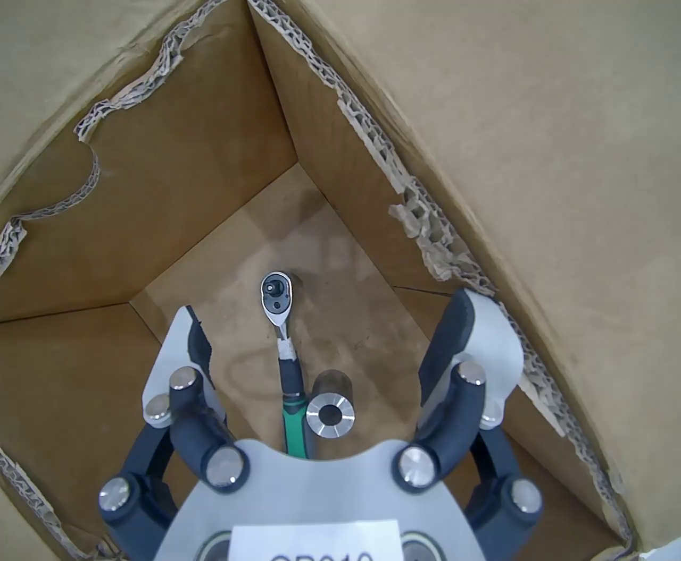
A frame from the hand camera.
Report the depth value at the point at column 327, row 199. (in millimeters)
228 mm
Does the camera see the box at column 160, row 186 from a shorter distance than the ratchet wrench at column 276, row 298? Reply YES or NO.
YES
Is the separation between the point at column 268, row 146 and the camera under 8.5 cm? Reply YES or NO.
NO
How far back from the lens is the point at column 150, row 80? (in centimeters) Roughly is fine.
8 cm
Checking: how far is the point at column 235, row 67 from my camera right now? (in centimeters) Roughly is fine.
10 cm
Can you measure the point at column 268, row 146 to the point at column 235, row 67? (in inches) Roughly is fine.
3 in
